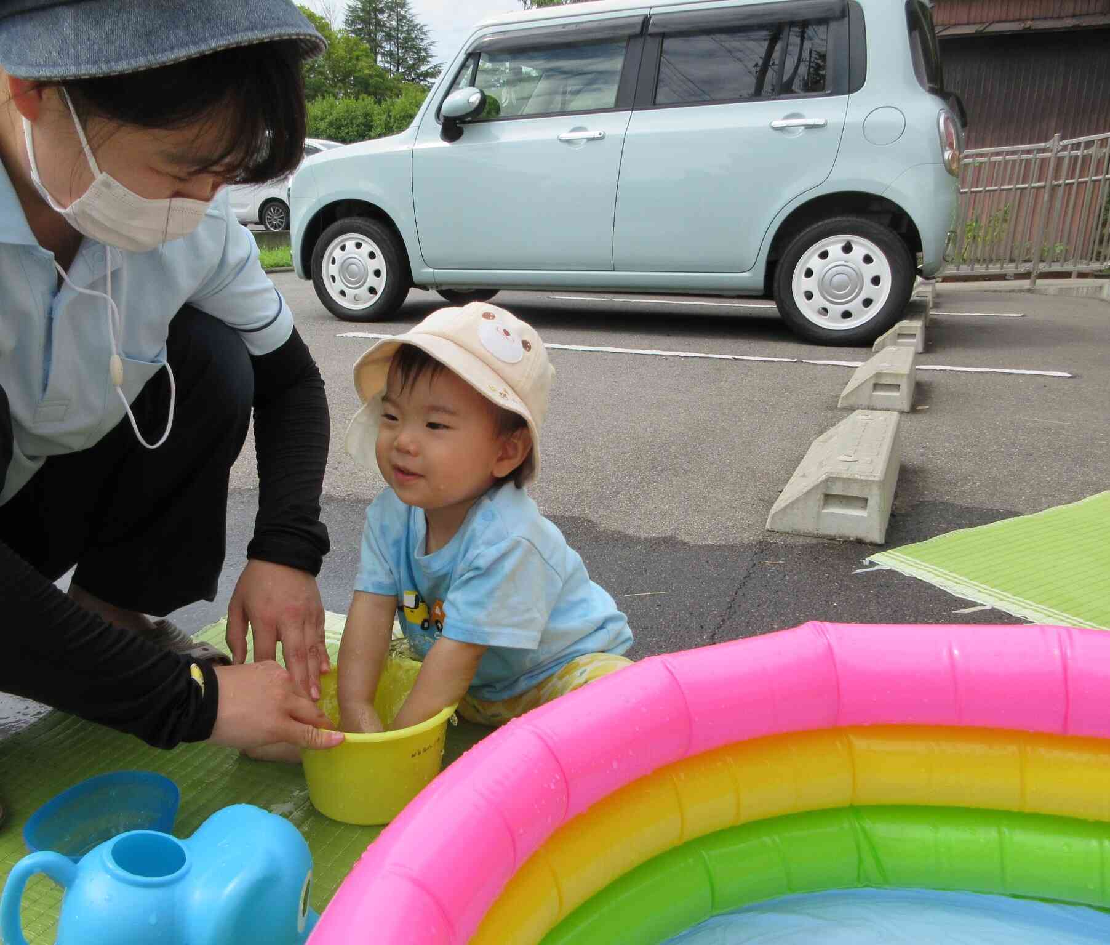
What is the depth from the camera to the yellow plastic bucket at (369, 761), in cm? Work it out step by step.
Opposite edges: (389, 657), (388, 824)
True span across the view ≈ 23.8 cm
Span in pixels = sqrt((389 - 388)^2 + (824 - 657)^2) = 167 px
Focal length ≈ 980 px
Depth = focal length * true span / span in pixels = 980 * 23.8 / 167 = 139.7 cm
